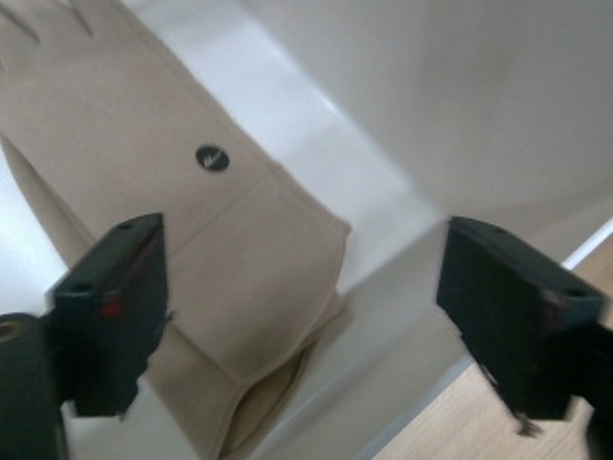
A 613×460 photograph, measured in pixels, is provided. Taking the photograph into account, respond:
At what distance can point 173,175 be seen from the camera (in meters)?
0.167

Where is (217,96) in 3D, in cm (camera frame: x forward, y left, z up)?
(21.5, 4.7, 7.0)

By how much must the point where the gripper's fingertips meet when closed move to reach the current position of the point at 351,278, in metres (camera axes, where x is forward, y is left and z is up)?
(0.077, -0.021, -0.015)

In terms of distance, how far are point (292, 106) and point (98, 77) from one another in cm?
9.5

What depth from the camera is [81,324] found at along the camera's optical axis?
6.5 cm

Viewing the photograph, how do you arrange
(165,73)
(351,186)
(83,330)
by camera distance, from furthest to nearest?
(351,186) → (165,73) → (83,330)

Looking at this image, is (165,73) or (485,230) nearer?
(485,230)

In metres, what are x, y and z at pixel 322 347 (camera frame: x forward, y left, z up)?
(0.178, -0.006, -0.050)

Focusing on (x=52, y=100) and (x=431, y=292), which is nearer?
(x=52, y=100)

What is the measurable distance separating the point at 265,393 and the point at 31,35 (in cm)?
18.3

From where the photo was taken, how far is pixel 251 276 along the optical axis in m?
0.167

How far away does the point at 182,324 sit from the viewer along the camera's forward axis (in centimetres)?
15.4

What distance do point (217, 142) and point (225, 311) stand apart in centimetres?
7.5

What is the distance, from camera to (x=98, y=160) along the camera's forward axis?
0.158 m

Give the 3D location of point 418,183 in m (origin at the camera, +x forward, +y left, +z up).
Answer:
(0.213, -0.055, 0.023)

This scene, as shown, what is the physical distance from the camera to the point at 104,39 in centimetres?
18.0

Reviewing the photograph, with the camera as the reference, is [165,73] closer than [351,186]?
Yes

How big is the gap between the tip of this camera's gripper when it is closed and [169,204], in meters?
0.074

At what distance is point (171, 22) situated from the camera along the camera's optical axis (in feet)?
0.753

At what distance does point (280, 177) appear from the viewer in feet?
0.614

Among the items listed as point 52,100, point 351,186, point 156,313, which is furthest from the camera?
point 351,186

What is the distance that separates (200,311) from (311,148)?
101 millimetres

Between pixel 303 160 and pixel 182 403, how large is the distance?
0.406 feet

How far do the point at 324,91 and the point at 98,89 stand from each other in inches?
4.47

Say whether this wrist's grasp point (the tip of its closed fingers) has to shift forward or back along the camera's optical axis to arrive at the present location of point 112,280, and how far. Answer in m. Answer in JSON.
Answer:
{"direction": "back", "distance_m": 0.044}

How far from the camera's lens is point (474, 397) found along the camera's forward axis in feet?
0.589

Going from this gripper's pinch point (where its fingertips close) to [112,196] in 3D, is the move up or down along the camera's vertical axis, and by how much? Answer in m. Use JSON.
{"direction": "up", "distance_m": 0.021}
